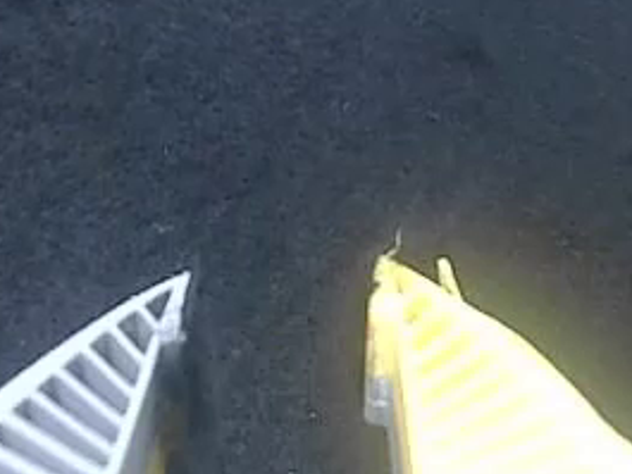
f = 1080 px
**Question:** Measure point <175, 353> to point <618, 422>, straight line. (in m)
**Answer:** ~0.149 metres

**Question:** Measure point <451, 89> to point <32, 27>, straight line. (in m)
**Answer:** ~0.114 metres

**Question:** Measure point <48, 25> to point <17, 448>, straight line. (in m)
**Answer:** ~0.195 metres

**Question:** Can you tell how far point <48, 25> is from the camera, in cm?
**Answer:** ~27.8 centimetres

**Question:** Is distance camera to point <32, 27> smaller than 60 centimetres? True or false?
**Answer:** True

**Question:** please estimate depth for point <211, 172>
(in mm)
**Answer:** ~261 millimetres

